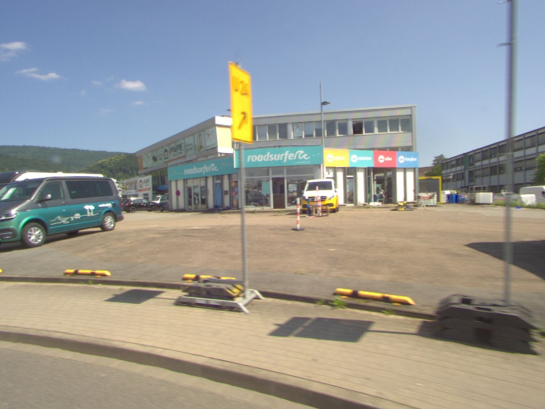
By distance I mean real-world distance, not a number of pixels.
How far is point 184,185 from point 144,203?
10.8m

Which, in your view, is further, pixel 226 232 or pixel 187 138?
pixel 187 138

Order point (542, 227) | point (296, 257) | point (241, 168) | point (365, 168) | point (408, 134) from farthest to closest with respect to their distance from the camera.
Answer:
point (408, 134) → point (365, 168) → point (241, 168) → point (542, 227) → point (296, 257)

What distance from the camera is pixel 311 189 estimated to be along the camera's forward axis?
1949cm

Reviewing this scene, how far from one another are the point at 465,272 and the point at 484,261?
3.19 feet

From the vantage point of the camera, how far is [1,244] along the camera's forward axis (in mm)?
10075

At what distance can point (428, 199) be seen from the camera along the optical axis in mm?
28105

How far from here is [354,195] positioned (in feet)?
92.0

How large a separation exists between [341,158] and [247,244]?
20.1 meters

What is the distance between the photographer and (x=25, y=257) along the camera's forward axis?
26.3 feet

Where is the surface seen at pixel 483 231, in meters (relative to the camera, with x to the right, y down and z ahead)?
(6.14, 0.75, 10.02)

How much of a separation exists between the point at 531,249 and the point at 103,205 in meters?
12.5

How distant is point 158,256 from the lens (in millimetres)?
7364

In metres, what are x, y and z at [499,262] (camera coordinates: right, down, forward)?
(4.08, 1.01, 6.17)

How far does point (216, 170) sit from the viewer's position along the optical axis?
1144 inches

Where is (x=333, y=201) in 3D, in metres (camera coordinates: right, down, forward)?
(3.22, -0.15, 18.19)

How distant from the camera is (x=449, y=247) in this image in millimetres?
7677

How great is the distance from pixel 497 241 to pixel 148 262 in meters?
7.98

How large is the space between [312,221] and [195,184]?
19966 mm

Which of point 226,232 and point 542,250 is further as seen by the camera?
point 226,232

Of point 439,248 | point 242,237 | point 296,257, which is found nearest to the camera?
point 296,257

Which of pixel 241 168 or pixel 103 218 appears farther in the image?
pixel 241 168

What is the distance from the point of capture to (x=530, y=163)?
55.2m
